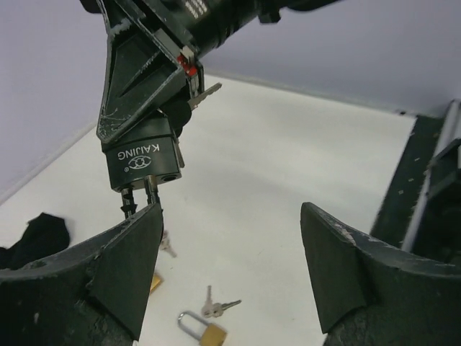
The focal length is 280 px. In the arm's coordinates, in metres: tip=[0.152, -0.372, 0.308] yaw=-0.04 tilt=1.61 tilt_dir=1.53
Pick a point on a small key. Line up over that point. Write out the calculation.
Small key: pixel (220, 308)
Spot straight below the gripper: (272, 335)
Error right in the image ≈ -0.071 m
Error up in the image ≈ 0.037 m
Image right, in the arm's axes = (cos(yaw), sin(yaw)) = (cos(-0.04), sin(-0.04)) = (0.999, -0.040)
Image up, in the arm's axes = (-sin(yaw), cos(yaw)) = (0.040, 0.999)
Move = error right × image right + error up × image up = -0.071 × (0.999, -0.040) + 0.037 × (0.040, 0.999) = (-0.069, 0.040) m
Target = tip + move = (0.152, -0.372) + (-0.069, 0.040) = (0.083, -0.332) m
Length of the move = √((-0.069)² + 0.040²) = 0.080 m
Already lined up (within 0.02 m)? 0.080 ≥ 0.02, so no
